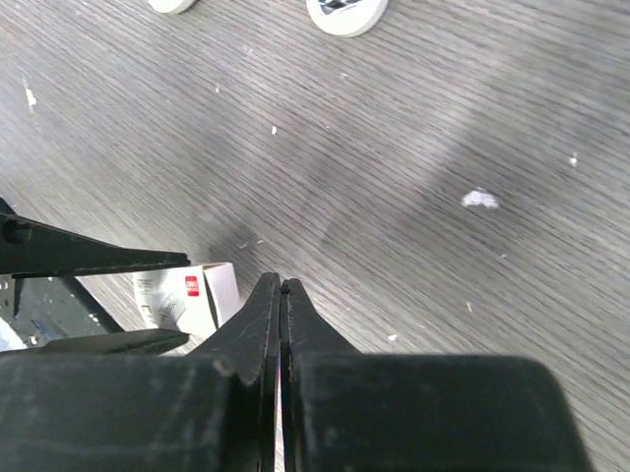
nearer the camera, the spot at (551, 57) or the spot at (1, 29):
The spot at (551, 57).
the spot at (108, 216) distance from viewpoint:
25.0 cm.
the spot at (360, 341) depth value:
17.5 cm.
distance camera to the spot at (337, 82):
15.3 cm.
camera proximity the spot at (327, 234) vs the spot at (326, 337):
The spot at (326, 337).
range the spot at (360, 341) to the spot at (326, 337):
8.9 cm.
Euclidean the spot at (327, 234)–the spot at (108, 216):
15.2 cm.
